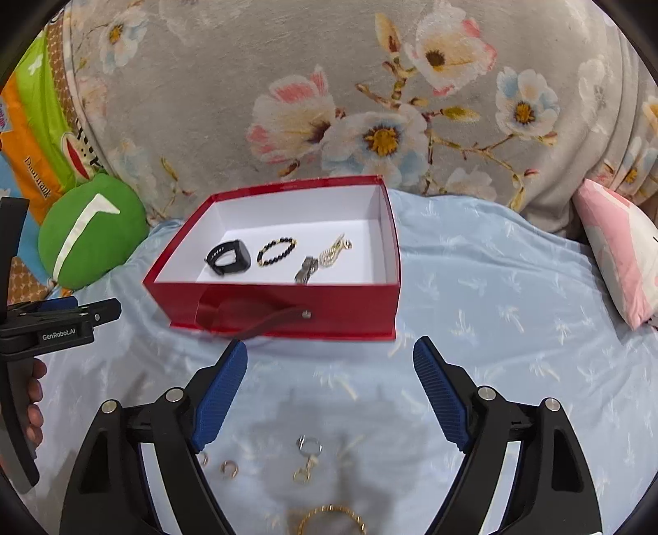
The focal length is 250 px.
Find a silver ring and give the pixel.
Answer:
[309, 445]

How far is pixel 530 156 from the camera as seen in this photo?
0.369 meters

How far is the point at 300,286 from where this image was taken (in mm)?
241

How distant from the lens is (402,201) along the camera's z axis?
0.461m

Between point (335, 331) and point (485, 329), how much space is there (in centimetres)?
19.9

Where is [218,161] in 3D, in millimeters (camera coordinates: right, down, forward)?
(-241, -248, 471)

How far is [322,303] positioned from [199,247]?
285mm

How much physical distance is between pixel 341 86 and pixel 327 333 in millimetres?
399

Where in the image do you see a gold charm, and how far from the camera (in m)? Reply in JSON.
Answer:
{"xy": [302, 474], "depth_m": 0.179}

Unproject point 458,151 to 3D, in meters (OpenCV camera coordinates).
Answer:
(0.256, -0.250, 0.420)

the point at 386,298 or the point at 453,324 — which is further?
the point at 453,324

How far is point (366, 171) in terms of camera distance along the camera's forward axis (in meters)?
0.485

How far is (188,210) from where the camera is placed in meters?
0.566

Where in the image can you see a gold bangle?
(331, 519)

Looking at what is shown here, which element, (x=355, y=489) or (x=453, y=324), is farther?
(x=453, y=324)

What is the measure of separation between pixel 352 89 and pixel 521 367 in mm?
493

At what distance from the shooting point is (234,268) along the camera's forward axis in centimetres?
38.8

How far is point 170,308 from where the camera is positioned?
0.998 feet

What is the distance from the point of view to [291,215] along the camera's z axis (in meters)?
0.466

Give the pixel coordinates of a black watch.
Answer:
(228, 257)

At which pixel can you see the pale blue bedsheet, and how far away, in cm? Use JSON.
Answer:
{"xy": [513, 296], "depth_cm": 32.5}

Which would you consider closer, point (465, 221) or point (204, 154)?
point (465, 221)

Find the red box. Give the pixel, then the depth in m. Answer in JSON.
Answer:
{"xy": [287, 304], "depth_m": 0.265}
